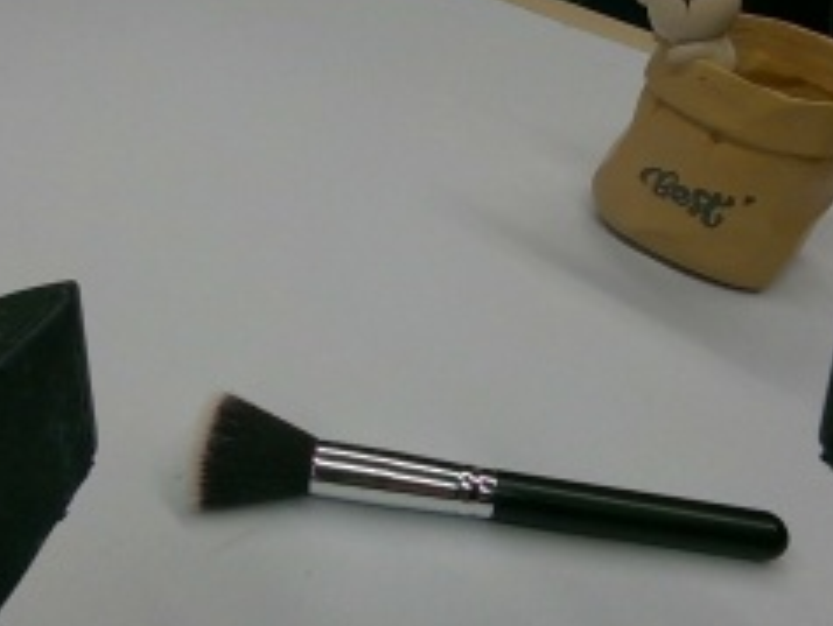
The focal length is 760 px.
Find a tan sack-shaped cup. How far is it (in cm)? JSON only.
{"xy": [740, 148], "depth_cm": 24.6}
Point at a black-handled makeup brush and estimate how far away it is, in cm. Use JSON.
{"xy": [474, 480], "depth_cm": 18.7}
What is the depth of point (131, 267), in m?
0.26
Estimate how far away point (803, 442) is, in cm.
22.2
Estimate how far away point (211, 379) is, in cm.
22.0
